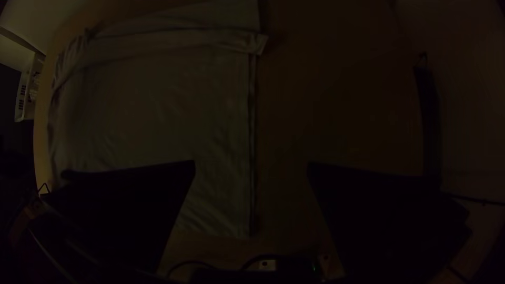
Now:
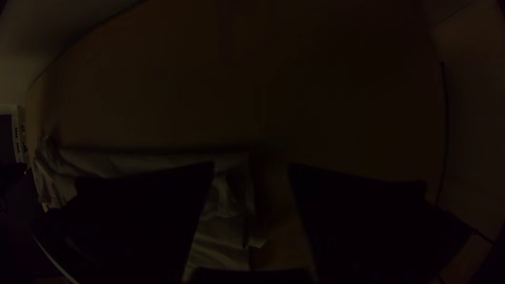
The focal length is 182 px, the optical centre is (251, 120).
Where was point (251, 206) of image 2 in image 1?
[258, 21]
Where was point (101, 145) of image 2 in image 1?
[152, 13]
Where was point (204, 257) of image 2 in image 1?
[211, 72]
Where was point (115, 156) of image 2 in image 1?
[164, 14]
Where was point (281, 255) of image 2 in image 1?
[281, 70]
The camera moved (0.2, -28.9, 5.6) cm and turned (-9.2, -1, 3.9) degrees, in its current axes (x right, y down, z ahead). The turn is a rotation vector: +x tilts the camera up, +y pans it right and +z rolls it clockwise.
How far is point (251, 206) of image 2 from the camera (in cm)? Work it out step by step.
In image 1: (258, 21)
Lens distortion: too large to triangulate
Estimated depth ≈ 17.5 cm
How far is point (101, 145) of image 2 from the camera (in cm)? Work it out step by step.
In image 1: (152, 13)
Lens distortion: too large to triangulate
Estimated depth ≈ 19.6 cm
